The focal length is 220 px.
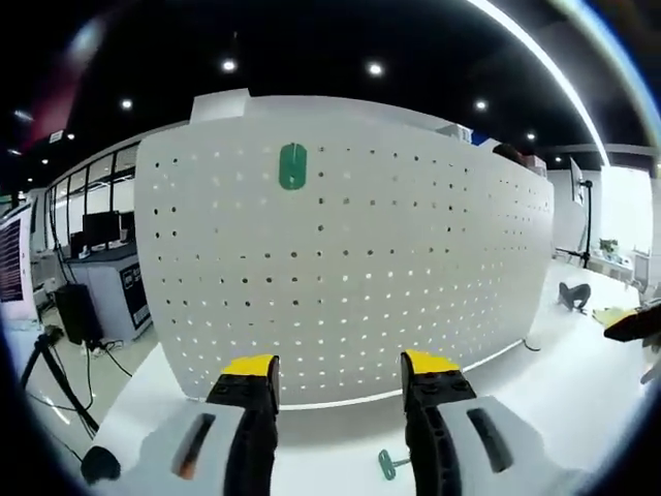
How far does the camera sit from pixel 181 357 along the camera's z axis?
0.210 m

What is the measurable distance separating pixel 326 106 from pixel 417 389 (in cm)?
299.5

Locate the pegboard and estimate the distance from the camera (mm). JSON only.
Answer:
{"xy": [413, 269], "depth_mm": 239}

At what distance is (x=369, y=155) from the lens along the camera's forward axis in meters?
0.204

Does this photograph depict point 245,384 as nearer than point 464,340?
Yes

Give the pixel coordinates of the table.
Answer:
(578, 403)

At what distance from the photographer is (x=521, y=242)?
27.5 cm

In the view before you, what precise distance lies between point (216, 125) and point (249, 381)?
22.2 centimetres

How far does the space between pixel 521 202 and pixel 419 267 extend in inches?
9.23

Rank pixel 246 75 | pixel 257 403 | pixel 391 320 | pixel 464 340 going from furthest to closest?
1. pixel 246 75
2. pixel 464 340
3. pixel 391 320
4. pixel 257 403

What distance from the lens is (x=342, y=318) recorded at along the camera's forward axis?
0.773 ft

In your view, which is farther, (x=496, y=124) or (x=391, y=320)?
(x=496, y=124)

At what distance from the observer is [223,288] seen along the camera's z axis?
0.672 ft

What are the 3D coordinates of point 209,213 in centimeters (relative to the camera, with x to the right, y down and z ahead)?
(-12.5, -3.9, 18.7)

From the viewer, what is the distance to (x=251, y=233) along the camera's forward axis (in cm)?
20.0

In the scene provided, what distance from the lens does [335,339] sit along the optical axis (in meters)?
0.240

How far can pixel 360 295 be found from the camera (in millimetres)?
234

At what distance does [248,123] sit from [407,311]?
27.4 centimetres

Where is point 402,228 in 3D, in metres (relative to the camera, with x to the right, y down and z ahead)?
(0.071, -0.026, 0.226)
